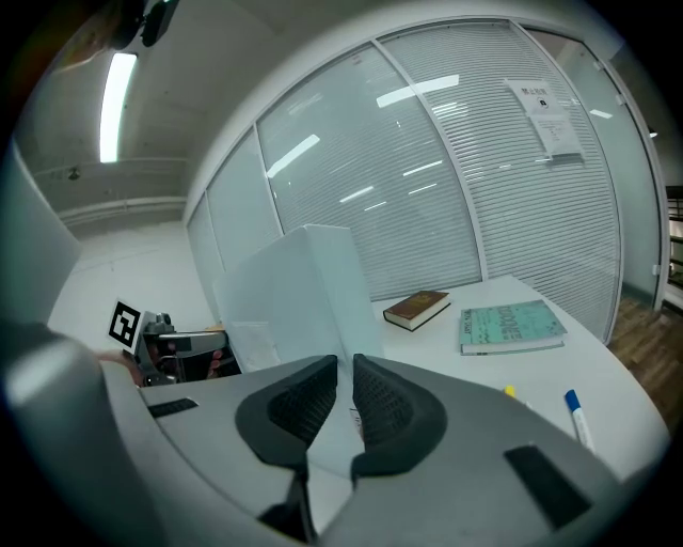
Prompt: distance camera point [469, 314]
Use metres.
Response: It's roughly 0.402 metres from the lens.

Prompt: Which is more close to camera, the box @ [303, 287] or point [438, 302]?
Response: The box @ [303, 287], by the look of it.

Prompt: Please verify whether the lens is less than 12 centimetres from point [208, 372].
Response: nope

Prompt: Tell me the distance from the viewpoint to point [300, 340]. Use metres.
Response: Depth: 0.118 metres.

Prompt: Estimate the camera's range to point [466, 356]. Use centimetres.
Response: 30.7 centimetres from the camera.

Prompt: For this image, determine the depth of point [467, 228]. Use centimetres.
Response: Estimated at 63.7 centimetres.

